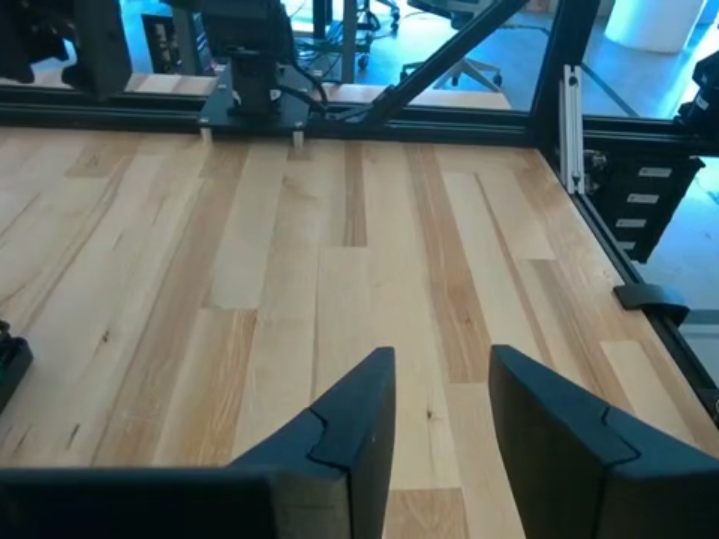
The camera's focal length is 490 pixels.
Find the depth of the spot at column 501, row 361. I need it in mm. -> That's 95 millimeters.
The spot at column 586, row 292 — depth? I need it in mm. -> Close to 406 millimeters.
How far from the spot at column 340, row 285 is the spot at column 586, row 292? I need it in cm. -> I get 21.2 centimeters.
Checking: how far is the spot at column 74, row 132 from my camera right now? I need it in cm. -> Looks like 59.0 centimeters.
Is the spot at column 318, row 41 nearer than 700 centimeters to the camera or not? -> yes
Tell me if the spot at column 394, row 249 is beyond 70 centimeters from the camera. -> no
